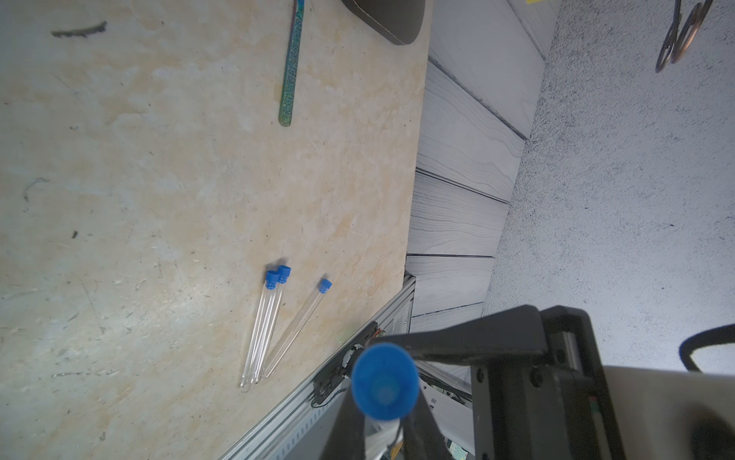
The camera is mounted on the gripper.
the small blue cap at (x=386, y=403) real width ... 0.7 inches.
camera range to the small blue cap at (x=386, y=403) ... 2.8 inches.
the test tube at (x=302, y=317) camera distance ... 16.2 inches.
